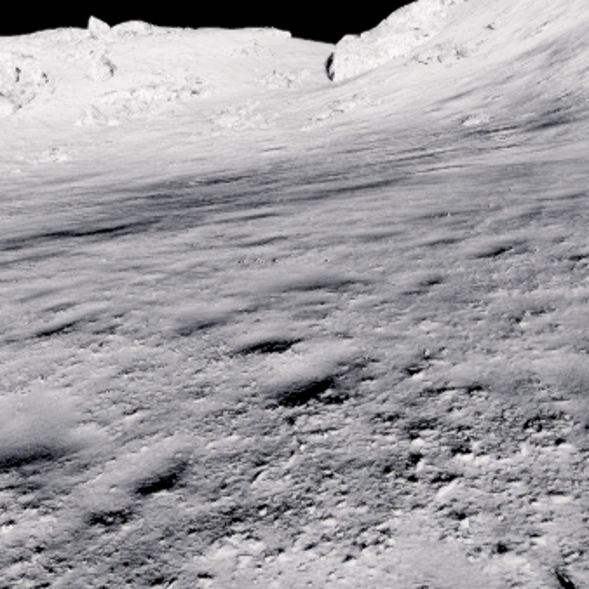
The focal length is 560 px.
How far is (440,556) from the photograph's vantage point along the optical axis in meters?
3.07

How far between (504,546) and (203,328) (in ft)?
13.1

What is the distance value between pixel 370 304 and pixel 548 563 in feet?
12.0

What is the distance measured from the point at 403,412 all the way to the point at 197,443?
4.88ft

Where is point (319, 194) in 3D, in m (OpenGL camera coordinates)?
(0.67, 2.89, -15.71)

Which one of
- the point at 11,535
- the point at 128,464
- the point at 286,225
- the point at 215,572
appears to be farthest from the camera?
the point at 286,225

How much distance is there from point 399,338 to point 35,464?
3.26 metres

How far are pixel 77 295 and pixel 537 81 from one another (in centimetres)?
3106

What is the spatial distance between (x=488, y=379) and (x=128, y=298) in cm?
526

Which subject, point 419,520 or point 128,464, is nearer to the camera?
point 419,520

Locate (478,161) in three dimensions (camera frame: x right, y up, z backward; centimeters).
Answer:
(595, 451, -1889)

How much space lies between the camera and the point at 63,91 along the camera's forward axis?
48095 mm

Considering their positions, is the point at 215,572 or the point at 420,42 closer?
the point at 215,572

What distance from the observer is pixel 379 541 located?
3199mm

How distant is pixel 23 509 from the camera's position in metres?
3.83

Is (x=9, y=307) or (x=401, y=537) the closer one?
(x=401, y=537)

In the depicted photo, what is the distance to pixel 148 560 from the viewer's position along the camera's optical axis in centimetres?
326

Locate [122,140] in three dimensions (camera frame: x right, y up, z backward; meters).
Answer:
(-12.82, 11.52, -39.10)

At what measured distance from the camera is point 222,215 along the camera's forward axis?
46.2 feet

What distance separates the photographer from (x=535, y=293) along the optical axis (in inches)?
240

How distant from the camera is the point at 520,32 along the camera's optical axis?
3949 cm

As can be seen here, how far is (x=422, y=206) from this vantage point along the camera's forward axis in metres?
11.6

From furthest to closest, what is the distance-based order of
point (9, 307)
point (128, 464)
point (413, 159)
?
point (413, 159) > point (9, 307) > point (128, 464)
